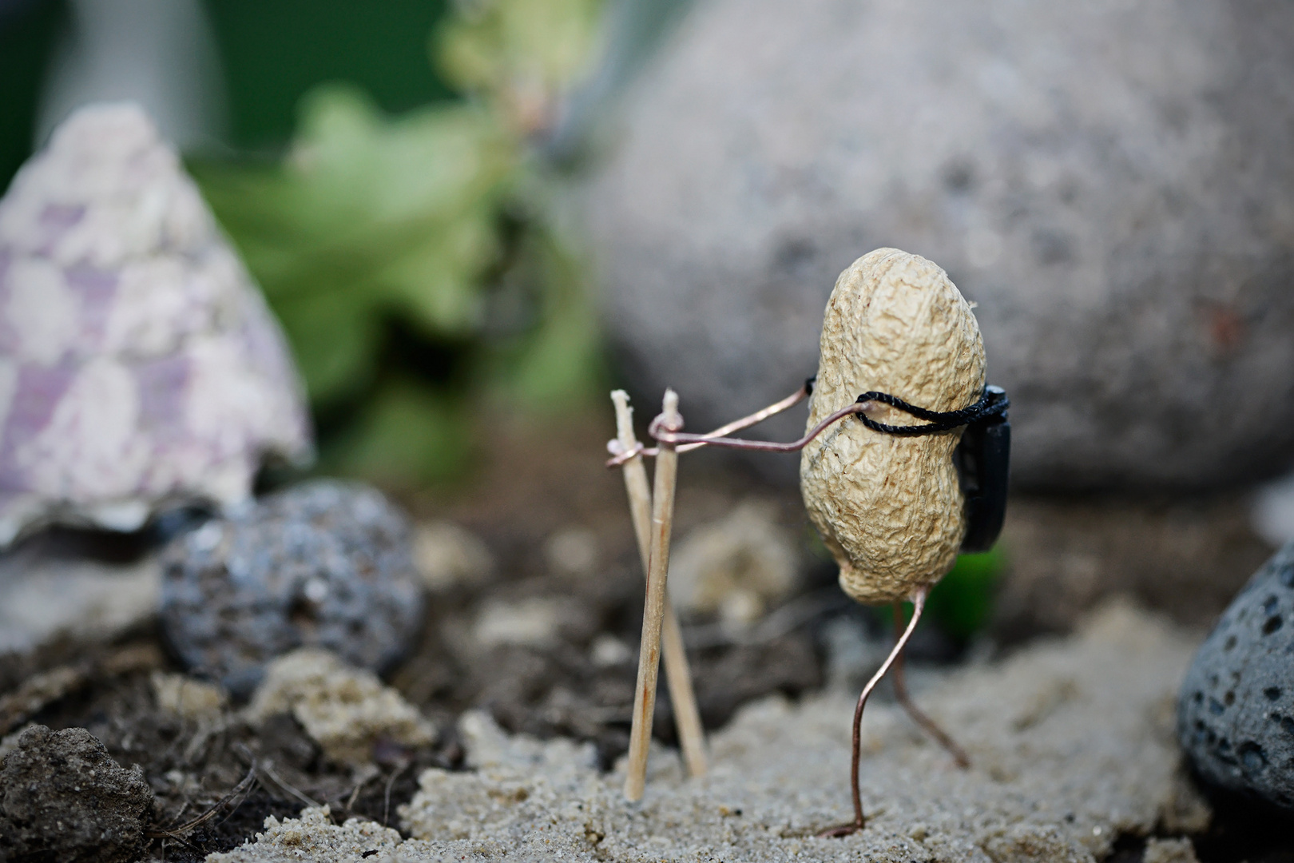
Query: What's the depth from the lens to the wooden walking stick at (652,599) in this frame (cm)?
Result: ~13.5 cm
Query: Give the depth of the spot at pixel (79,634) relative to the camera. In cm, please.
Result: ~17.2 cm
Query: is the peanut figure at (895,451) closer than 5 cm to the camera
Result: no
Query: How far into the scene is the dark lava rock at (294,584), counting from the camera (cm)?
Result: ~16.4 cm
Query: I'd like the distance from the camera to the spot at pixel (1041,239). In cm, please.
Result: ~18.8 cm
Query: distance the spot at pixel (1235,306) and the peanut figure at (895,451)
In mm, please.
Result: ~92 mm
